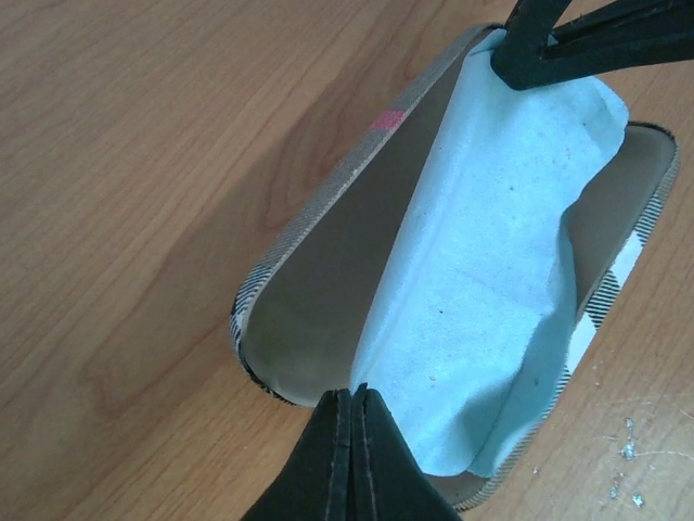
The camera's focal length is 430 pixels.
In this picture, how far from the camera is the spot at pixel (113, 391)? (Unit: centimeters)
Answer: 15.8 centimeters
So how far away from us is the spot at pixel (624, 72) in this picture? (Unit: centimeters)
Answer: 21.4 centimeters
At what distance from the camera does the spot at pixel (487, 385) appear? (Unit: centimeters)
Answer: 11.5 centimeters
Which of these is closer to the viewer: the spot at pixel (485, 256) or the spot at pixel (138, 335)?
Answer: the spot at pixel (485, 256)
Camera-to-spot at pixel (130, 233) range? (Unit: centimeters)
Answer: 17.5 centimeters
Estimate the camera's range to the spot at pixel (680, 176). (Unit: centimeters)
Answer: 19.8 centimeters
